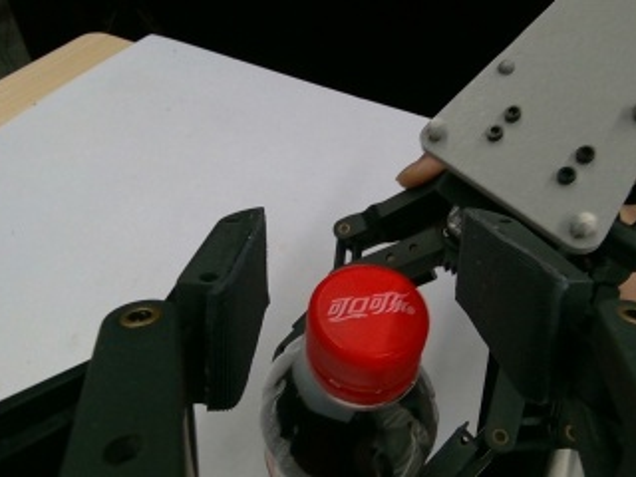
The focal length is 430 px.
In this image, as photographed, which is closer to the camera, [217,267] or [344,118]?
[217,267]

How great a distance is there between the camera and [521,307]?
0.272 ft

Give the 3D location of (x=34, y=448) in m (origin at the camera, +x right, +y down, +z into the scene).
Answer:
(-0.042, 0.031, 0.064)

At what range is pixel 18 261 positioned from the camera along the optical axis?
13.23 inches

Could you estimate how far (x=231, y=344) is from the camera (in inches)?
3.21

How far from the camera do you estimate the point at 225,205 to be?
39.2 centimetres

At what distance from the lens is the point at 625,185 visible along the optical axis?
0.11 meters

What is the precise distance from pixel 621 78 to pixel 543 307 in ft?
0.28

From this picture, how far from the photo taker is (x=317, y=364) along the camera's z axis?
11.8 cm

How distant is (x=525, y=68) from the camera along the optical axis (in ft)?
0.42

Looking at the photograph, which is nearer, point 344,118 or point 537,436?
point 537,436

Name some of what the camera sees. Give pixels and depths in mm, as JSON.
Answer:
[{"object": "red cap", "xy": [366, 328], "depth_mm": 115}]

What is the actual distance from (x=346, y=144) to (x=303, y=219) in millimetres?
122

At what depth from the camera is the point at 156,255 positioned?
35.2 centimetres

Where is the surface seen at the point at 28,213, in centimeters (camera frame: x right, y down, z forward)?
(-24.1, -2.1, 36.5)

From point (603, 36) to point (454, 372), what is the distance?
244 millimetres

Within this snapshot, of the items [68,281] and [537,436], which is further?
[68,281]
